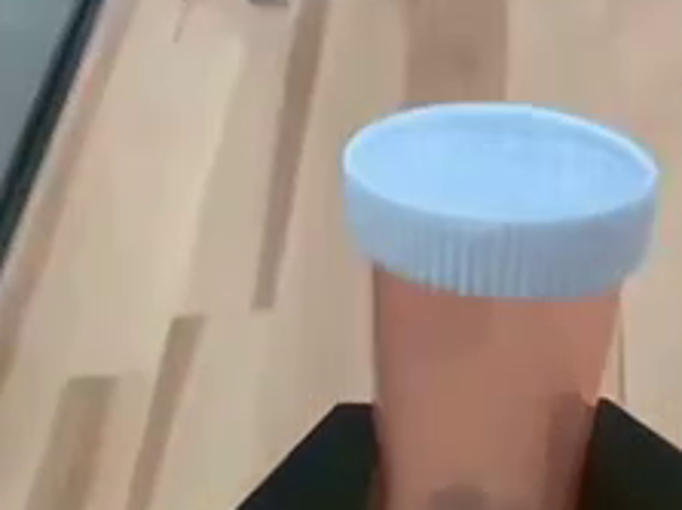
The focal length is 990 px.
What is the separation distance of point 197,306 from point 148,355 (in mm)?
28

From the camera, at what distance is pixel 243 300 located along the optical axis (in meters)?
0.401

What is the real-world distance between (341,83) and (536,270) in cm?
39.7

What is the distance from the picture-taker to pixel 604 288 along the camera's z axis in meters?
0.076

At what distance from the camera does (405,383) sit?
85mm

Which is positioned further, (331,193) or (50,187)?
(50,187)

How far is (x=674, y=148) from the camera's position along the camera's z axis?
37.4 cm

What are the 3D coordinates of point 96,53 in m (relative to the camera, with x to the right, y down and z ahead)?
(-0.136, -0.112, 0.549)

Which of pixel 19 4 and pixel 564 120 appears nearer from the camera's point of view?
pixel 564 120

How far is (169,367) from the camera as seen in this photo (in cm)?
39.1

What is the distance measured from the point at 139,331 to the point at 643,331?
0.663 ft

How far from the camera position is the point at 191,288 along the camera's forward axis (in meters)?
0.414

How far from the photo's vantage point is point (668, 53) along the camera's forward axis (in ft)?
1.328

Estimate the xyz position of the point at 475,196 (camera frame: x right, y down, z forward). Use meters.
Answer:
(0.010, -0.004, 0.074)

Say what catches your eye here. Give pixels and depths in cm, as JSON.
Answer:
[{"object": "white cap", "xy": [500, 196], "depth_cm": 7.4}, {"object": "medicine bottle", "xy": [496, 398], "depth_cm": 8.1}]

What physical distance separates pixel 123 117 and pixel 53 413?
17.1 cm

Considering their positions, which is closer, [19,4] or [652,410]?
[652,410]

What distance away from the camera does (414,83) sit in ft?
1.460
